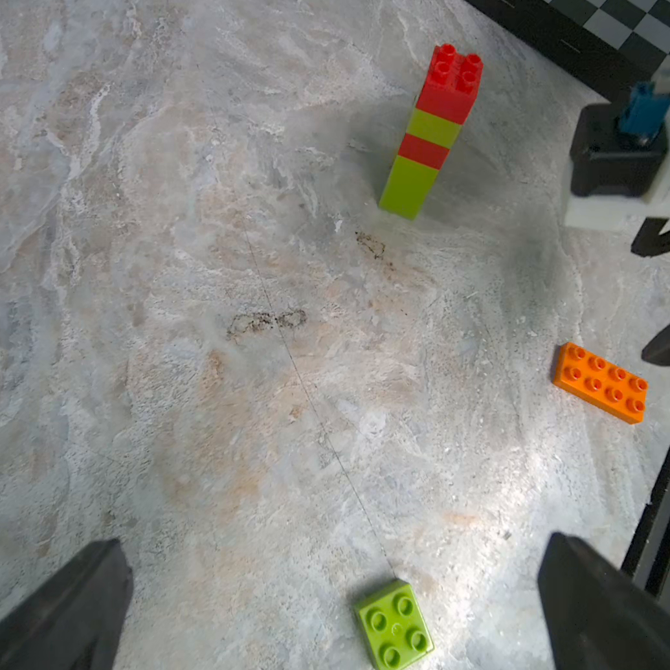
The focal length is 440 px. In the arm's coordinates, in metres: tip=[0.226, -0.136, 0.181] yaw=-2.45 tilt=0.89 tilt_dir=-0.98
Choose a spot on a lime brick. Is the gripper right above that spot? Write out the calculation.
Lime brick: at (411, 180)
Going straight down, the gripper lands at: (296, 532)
Offset right in the picture ~ 0.076 m
Offset up in the picture ~ 0.219 m
Picture right, in the arm's axes = (cos(yaw), sin(yaw)) = (cos(-2.45), sin(-2.45)) = (-0.770, -0.638)
Picture up, in the arm's axes = (-sin(yaw), cos(yaw)) = (0.638, -0.770)
Move = offset right * picture right + offset up * picture up = 0.076 * (-0.770, -0.638) + 0.219 * (0.638, -0.770) = (0.081, -0.217) m
New position = tip + move = (0.226, -0.136) + (0.081, -0.217) = (0.307, -0.353) m
Distance to move = sqrt(0.081**2 + (-0.217)**2) = 0.232 m
Lined up (within 0.02 m)? 0.232 >= 0.02, so no
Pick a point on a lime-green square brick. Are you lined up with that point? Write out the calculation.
Lime-green square brick: at (398, 638)
Going straight down, the gripper lands at: (296, 532)
Offset right in the picture ~ 0.057 m
Offset up in the picture ~ -0.050 m
Picture right, in the arm's axes = (cos(yaw), sin(yaw)) = (cos(-2.45), sin(-2.45)) = (-0.770, -0.638)
Picture up, in the arm's axes = (-sin(yaw), cos(yaw)) = (0.638, -0.770)
Move = offset right * picture right + offset up * picture up = 0.057 * (-0.770, -0.638) + (-0.050) * (0.638, -0.770) = (-0.076, 0.002) m
New position = tip + move = (0.226, -0.136) + (-0.076, 0.002) = (0.150, -0.134) m
Distance to move = sqrt((-0.076)**2 + 0.002**2) = 0.076 m
Lined up (within 0.02 m)? 0.076 >= 0.02, so no
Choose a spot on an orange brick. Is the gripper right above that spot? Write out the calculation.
Orange brick: at (601, 382)
Going straight down, the gripper lands at: (296, 532)
Offset right in the picture ~ 0.217 m
Offset up in the picture ~ 0.090 m
Picture right, in the arm's axes = (cos(yaw), sin(yaw)) = (cos(-2.45), sin(-2.45)) = (-0.770, -0.638)
Picture up, in the arm's axes = (-sin(yaw), cos(yaw)) = (0.638, -0.770)
Move = offset right * picture right + offset up * picture up = 0.217 * (-0.770, -0.638) + 0.090 * (0.638, -0.770) = (-0.110, -0.208) m
New position = tip + move = (0.226, -0.136) + (-0.110, -0.208) = (0.116, -0.344) m
Distance to move = sqrt((-0.110)**2 + (-0.208)**2) = 0.235 m
Lined up (within 0.02 m)? 0.235 >= 0.02, so no
